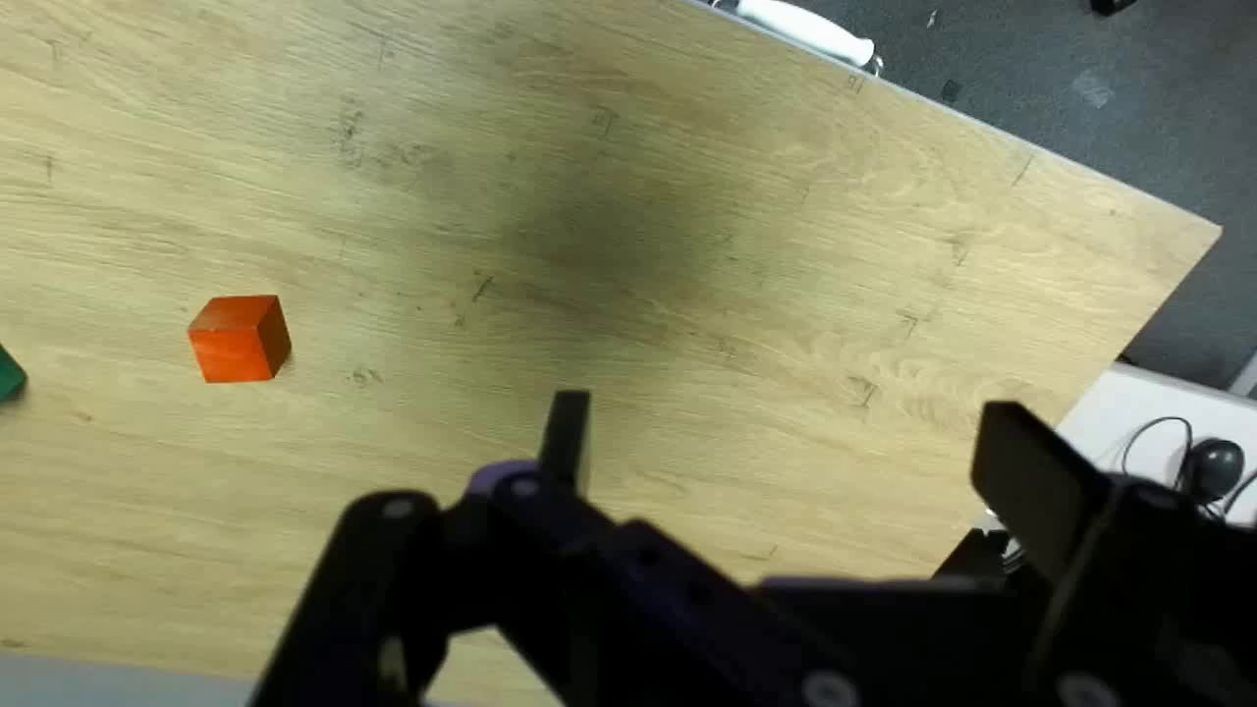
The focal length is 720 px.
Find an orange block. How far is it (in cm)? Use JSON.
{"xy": [238, 330], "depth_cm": 41.5}
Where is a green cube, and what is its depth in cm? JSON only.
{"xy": [11, 371], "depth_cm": 44.4}
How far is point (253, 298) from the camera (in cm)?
44.2
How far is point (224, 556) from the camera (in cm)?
55.3
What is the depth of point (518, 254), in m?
0.451
